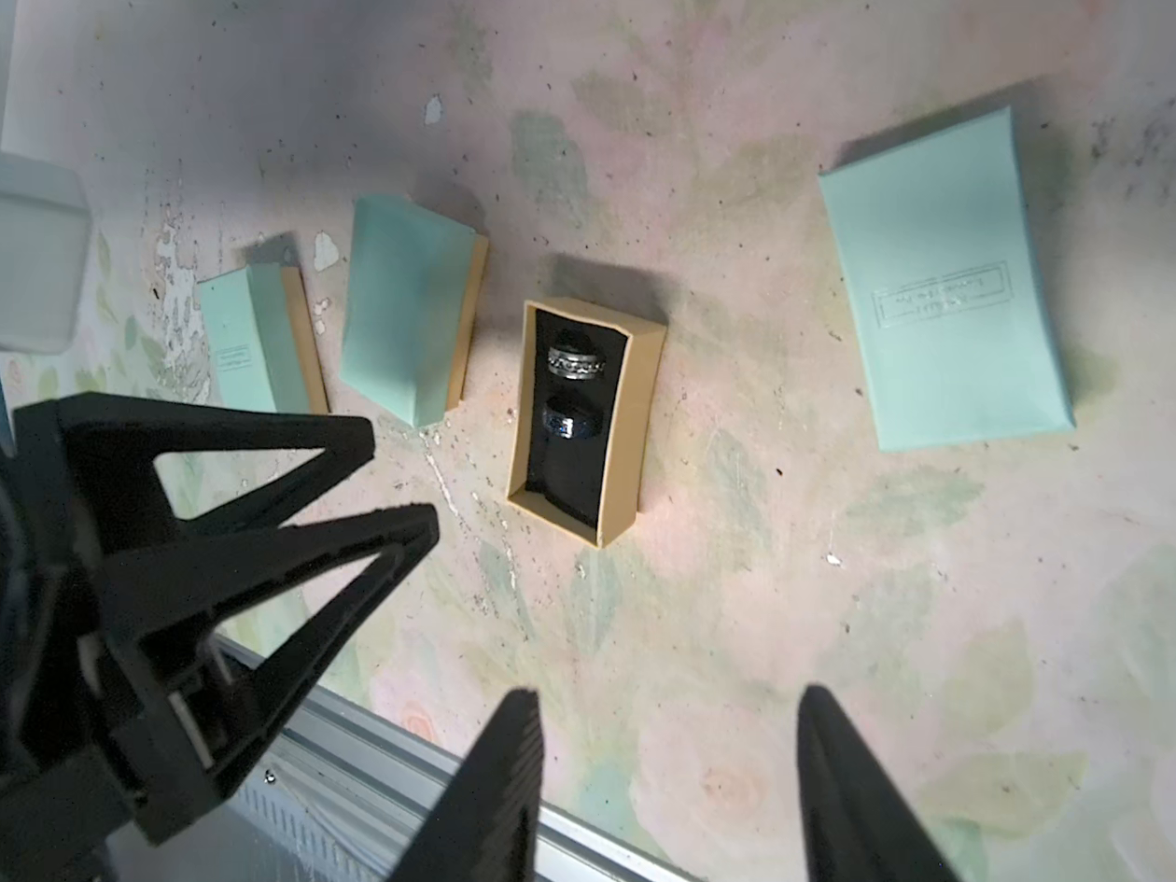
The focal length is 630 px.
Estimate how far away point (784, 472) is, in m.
0.222
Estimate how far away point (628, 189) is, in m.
0.235
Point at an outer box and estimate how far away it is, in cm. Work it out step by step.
Location: (256, 342)
Edge pixels: (208, 356), (312, 334)
Apparent size = sqrt((312 - 208)**2 + (356 - 334)**2) = 106 px
True size ~ 5.5 cm
Depth = focal length * true size / apparent size = 630 * 5.5 / 106 = 32.7 cm
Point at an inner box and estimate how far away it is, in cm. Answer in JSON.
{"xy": [625, 432], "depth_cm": 23.3}
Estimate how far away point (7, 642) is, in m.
0.113
